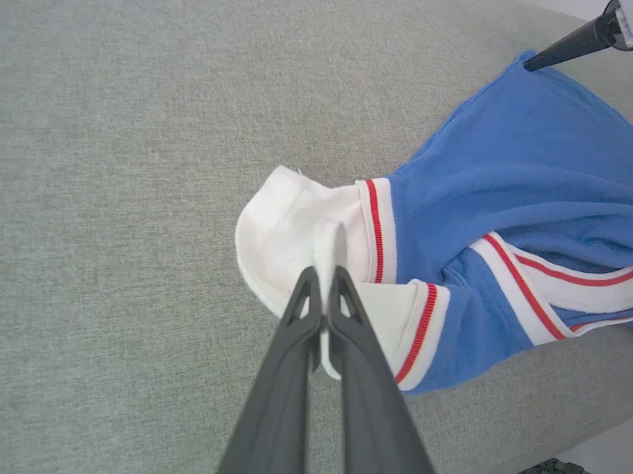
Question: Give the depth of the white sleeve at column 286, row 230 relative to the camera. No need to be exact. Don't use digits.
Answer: fifteen centimetres

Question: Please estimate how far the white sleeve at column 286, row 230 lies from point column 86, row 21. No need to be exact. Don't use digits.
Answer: twenty centimetres

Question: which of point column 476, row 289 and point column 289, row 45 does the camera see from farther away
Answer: point column 289, row 45

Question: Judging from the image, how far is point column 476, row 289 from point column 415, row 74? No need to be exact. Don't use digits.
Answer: seventeen centimetres

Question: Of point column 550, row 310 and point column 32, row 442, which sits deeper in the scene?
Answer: point column 550, row 310

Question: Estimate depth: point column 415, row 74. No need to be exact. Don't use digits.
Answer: twenty-five centimetres

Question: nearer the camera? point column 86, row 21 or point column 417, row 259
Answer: point column 417, row 259

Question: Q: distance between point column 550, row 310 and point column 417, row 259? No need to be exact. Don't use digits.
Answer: eight centimetres

